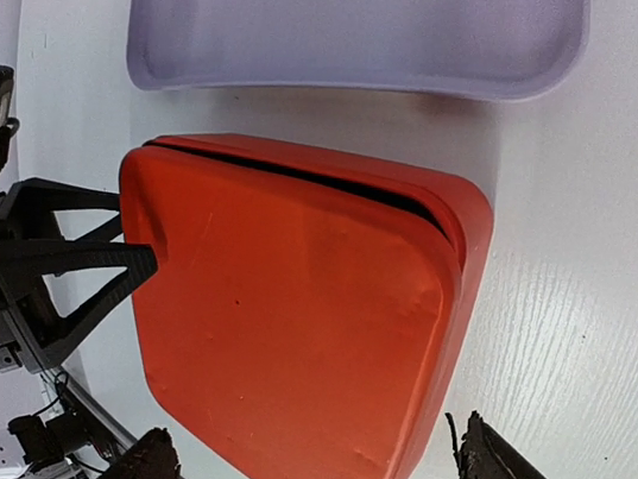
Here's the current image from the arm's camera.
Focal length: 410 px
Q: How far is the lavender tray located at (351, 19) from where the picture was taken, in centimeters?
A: 18.5
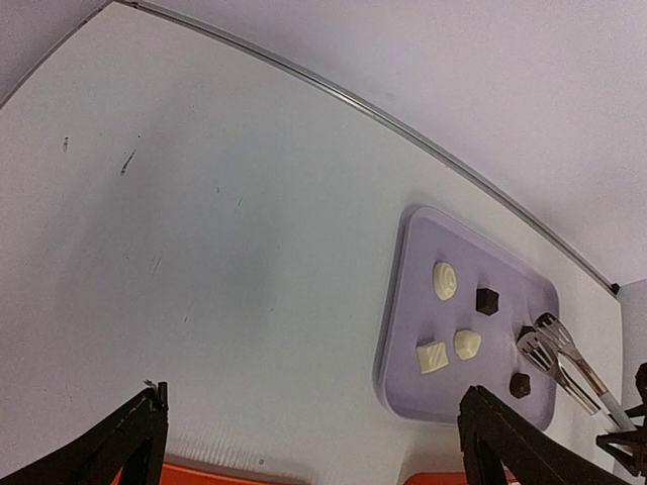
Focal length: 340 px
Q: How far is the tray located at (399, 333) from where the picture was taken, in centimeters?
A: 30.4
